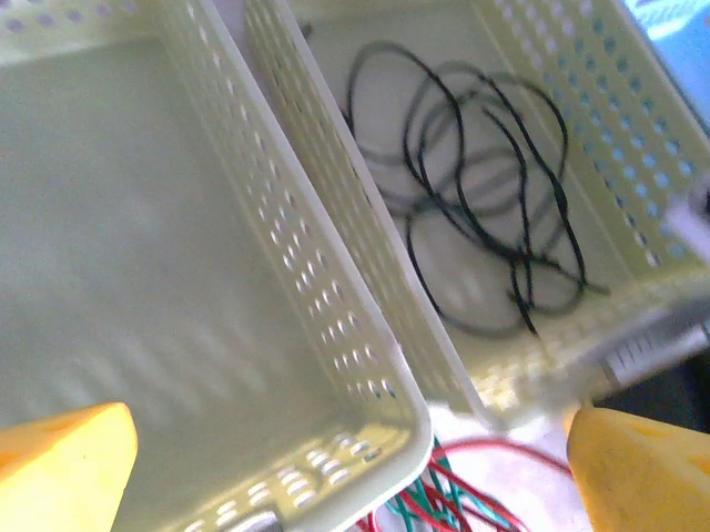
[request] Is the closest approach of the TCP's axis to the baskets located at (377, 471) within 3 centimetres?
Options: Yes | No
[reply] No
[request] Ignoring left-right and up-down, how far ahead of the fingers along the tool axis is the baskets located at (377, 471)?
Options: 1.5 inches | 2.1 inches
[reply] 1.5 inches
